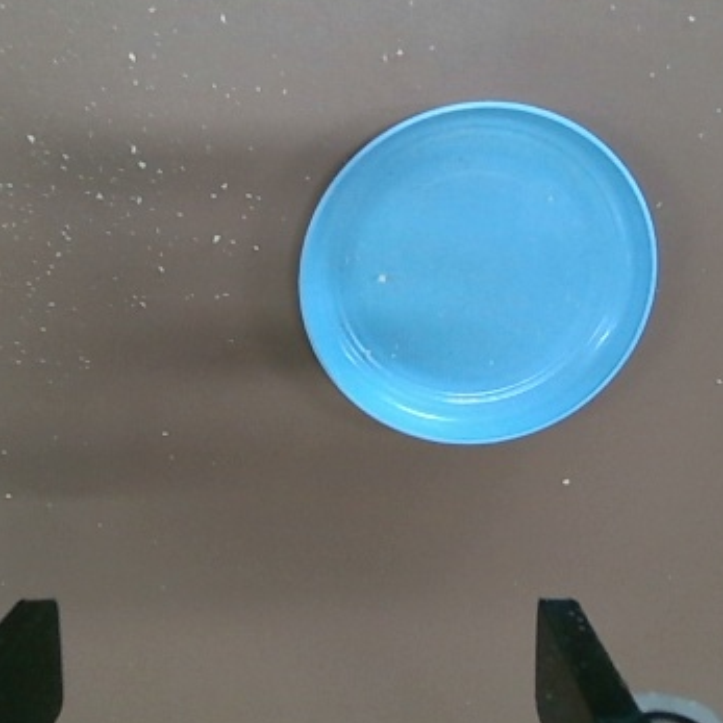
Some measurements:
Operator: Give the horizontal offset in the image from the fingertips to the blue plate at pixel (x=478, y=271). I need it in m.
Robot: right: 0.081 meters
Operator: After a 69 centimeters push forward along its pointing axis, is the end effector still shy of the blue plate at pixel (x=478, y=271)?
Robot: no
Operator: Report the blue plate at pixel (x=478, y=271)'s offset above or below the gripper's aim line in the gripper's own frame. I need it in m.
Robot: up: 0.058 meters
